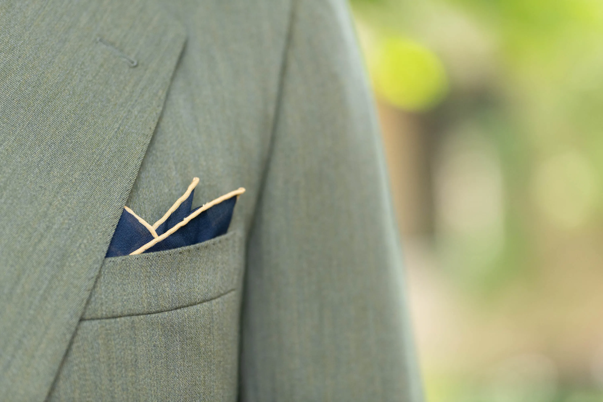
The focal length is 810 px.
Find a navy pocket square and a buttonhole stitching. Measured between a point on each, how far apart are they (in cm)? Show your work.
Navy pocket square: at (173, 225), depth ≈ 37.5 cm
Buttonhole stitching: at (119, 52), depth ≈ 39.2 cm
Offset across the image ≈ 8.8 cm
Depth offset = 39.2 − 37.5 = 1.7 cm
Straight-line distance = √(offset across the image² + depth offset²) = √(8.8² + 1.7²) = 9.0 cm
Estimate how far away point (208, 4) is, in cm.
43.7
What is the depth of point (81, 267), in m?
0.353
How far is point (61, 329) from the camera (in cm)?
34.7
